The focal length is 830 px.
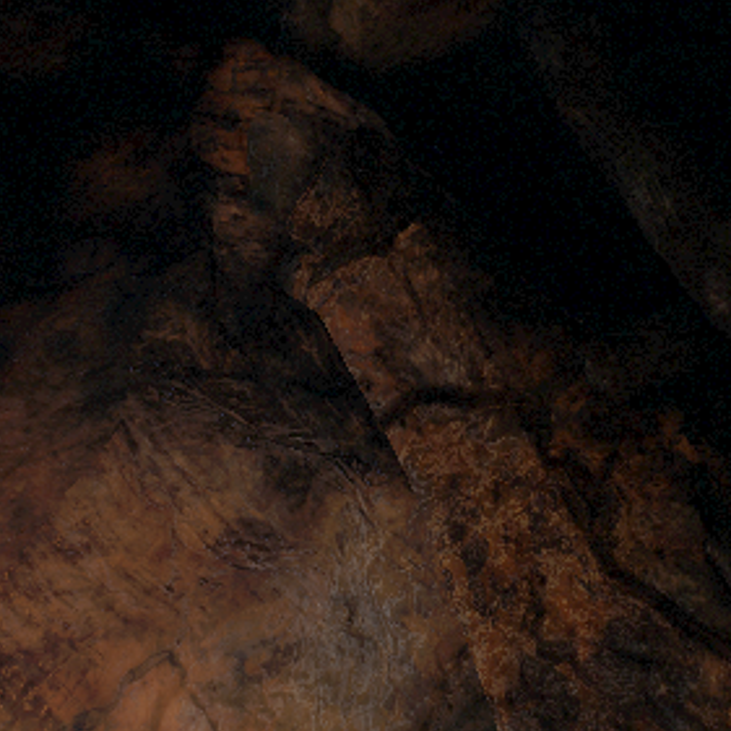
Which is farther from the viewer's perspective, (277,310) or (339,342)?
(277,310)

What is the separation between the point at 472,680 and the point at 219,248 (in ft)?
9.42

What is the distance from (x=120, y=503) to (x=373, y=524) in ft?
7.19

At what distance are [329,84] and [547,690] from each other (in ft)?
7.89

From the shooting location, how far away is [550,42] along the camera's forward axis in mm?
3006

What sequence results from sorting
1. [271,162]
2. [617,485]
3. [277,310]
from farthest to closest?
[277,310] → [271,162] → [617,485]

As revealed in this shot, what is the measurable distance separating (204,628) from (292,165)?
479 cm

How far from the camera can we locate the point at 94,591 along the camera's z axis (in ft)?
24.5

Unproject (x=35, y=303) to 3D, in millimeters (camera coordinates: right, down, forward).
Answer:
(-1709, -381, 4755)

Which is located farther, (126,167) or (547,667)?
(126,167)

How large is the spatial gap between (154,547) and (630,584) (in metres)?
4.91

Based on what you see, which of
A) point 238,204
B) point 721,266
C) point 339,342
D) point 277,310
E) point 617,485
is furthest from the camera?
point 277,310

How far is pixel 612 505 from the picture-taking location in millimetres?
2804

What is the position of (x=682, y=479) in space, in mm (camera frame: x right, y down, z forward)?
(1051, 367, 2746)

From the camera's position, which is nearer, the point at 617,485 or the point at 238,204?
the point at 617,485

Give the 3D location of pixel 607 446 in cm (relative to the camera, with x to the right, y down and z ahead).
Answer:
(84, 26, 287)

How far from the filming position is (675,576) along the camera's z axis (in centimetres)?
266

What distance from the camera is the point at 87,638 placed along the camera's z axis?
7773 millimetres

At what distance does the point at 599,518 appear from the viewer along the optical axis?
111 inches

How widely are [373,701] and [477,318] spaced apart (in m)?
3.49

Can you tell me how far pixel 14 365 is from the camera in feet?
16.9

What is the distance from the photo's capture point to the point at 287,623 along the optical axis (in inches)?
295

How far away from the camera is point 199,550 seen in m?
6.92
